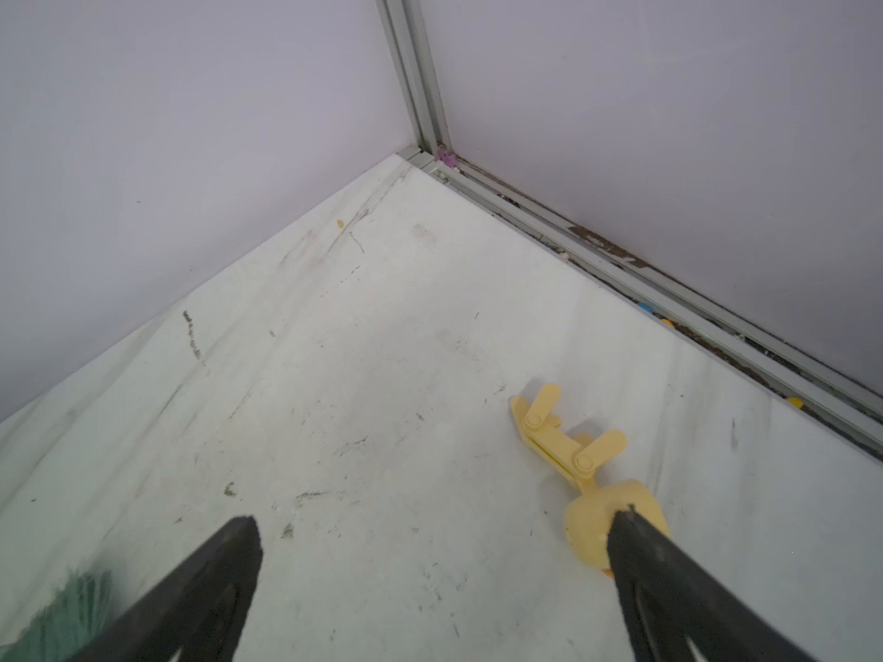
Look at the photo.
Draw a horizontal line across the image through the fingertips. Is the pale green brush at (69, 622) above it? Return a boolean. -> false
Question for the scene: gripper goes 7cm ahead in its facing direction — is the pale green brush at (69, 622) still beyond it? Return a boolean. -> false
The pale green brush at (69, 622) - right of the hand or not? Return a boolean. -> false
